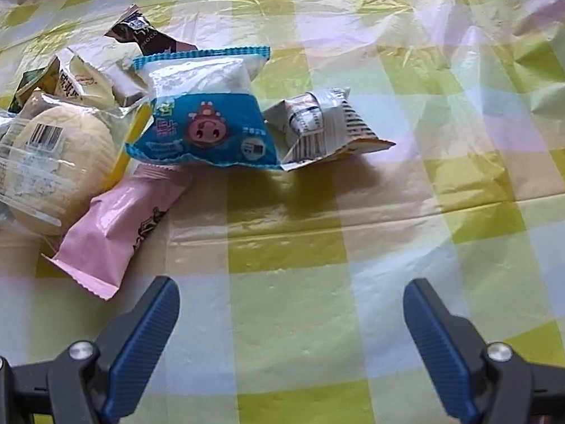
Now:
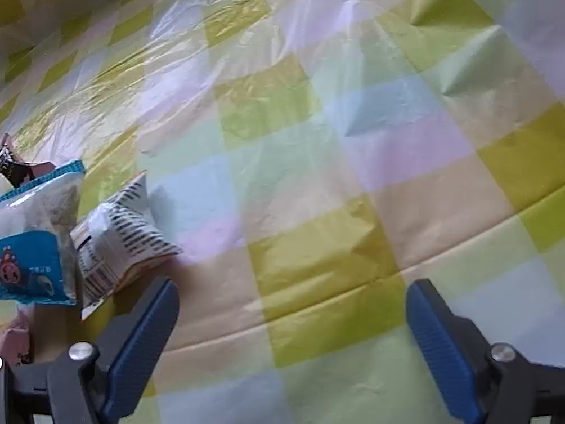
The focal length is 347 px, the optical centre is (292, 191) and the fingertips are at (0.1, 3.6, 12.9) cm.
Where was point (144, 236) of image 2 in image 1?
[363, 125]
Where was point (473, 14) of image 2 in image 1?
[556, 70]
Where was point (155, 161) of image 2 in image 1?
[329, 79]
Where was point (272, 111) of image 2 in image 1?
[427, 79]
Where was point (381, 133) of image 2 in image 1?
[500, 120]
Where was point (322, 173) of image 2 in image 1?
[468, 131]
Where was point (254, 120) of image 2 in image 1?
[414, 81]
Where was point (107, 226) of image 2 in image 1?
[337, 104]
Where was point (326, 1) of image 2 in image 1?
[457, 19]
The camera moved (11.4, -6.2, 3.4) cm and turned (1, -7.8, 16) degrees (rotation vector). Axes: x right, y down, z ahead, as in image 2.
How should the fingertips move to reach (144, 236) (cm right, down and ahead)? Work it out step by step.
Match in image 1: (363, 125)
Lens distortion: small
Without the rotation = (363, 125) rotated by (-1, 7.8, -16) degrees = (392, 105)
Parallax in x = 392 - 144 = 248 px
Pixels from centre = 392 - 292 = 100 px
Depth = (focal length · move right - pixels from centre · move ahead) / parallax = (347 · 11.4 - 100 · 3.4) / 248 = (3955.8 - 340) / 248 = 3615.8 / 248 = 14.6 cm
Right of the camera ≈ -6.7 cm
Down from the camera ≈ 2.1 cm
From the fingertips = (right, down, depth) - fingertips = (-6.7, 2.1, 14.6) - (0.1, 3.6, 12.9) = (-6.8, -1.5, 1.7) cm
Would closing now pinch that exact spot? no
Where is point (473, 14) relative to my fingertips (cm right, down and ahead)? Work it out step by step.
Match in image 1: (556, 70)
Lens distortion: too large to triangulate
Depth by eye ≈ 15.5 cm
Right of the camera ≈ 10.1 cm
Down from the camera ≈ -9.8 cm
From the fingertips = (right, down, depth) - fingertips = (10.1, -9.8, 15.5) - (0.1, 3.6, 12.9) = (10.0, -13.4, 2.6) cm
Would closing now pinch that exact spot? no
